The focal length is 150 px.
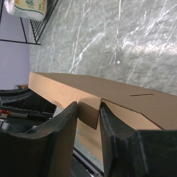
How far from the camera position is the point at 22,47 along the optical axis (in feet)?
2.18

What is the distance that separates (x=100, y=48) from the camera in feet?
1.00

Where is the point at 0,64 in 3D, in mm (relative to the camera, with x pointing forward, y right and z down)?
(626, -377, -103)

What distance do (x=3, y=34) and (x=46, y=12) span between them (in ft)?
0.84

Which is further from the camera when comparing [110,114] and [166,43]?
[166,43]

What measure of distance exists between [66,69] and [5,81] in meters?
0.38

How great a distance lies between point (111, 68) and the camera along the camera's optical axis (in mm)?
288

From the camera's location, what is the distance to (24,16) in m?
0.45

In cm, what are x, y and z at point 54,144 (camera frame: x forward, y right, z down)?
(6.9, -1.6, 2.6)

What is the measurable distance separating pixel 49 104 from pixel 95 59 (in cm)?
13.8

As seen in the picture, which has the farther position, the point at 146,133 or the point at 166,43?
the point at 166,43

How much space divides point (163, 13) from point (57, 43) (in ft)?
1.06

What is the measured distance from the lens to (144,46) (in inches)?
9.00

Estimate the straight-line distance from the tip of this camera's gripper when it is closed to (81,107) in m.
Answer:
0.007

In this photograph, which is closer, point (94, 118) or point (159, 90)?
point (94, 118)

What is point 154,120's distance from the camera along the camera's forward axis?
0.10 metres

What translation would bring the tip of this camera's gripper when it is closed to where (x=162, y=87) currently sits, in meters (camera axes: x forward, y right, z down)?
(0.063, 0.111, -0.020)

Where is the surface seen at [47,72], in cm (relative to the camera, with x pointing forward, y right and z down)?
(52.2, -14.5, -5.8)

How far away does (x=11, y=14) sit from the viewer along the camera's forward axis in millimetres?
428

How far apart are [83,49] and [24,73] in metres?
0.45

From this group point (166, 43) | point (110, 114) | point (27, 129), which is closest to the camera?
point (110, 114)

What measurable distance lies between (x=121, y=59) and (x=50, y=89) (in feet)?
0.46

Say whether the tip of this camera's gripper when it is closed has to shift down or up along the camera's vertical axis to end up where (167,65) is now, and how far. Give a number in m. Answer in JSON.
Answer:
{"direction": "up", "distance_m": 0.050}

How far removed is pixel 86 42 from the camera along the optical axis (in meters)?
0.34

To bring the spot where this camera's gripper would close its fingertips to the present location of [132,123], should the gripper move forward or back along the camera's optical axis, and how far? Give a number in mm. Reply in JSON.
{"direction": "back", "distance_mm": 38}

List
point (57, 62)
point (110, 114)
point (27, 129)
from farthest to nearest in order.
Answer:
point (57, 62) → point (27, 129) → point (110, 114)

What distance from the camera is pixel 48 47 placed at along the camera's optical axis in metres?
0.50
